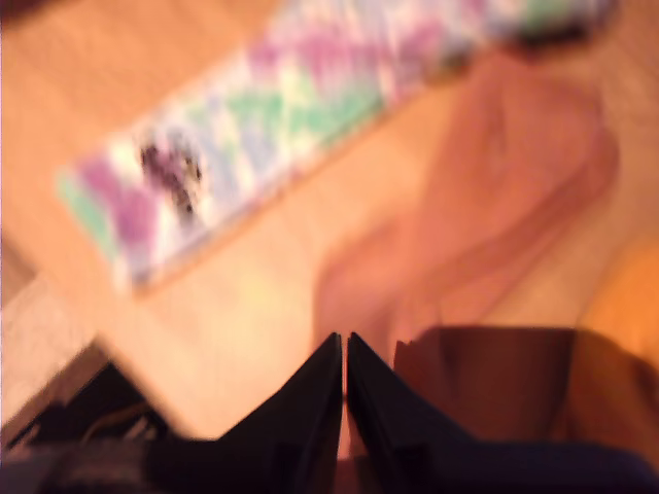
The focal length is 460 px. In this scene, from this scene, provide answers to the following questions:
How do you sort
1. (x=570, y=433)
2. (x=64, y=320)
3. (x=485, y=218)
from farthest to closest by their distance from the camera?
(x=64, y=320) > (x=485, y=218) > (x=570, y=433)

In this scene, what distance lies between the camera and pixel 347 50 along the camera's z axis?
25.3 cm

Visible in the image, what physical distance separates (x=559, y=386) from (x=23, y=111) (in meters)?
0.315

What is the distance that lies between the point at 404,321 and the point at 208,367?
0.316 feet

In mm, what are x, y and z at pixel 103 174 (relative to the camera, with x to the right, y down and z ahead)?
(-122, -39, 245)

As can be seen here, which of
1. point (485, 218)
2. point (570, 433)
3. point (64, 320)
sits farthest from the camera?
point (64, 320)

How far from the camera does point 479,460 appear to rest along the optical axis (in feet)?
0.178

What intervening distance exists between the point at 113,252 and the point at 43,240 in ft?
0.140

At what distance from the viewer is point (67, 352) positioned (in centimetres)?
90.8

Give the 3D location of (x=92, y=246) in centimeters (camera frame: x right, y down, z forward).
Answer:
(-12.6, -0.2, 24.2)

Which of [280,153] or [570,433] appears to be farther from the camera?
[280,153]

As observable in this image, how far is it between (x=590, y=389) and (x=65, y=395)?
951 mm

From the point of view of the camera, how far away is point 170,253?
234mm

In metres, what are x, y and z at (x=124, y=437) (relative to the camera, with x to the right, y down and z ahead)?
(-0.343, 0.304, 0.756)

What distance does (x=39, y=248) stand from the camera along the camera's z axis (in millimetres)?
244

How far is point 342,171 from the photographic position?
0.803ft

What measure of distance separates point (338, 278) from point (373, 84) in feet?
0.344

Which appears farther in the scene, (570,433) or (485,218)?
(485,218)

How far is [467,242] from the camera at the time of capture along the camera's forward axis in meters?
0.232

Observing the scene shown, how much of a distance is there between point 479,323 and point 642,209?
10.0 centimetres

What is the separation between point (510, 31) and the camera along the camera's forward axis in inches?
9.74

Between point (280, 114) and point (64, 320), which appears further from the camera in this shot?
point (64, 320)

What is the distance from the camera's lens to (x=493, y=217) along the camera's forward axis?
0.768ft
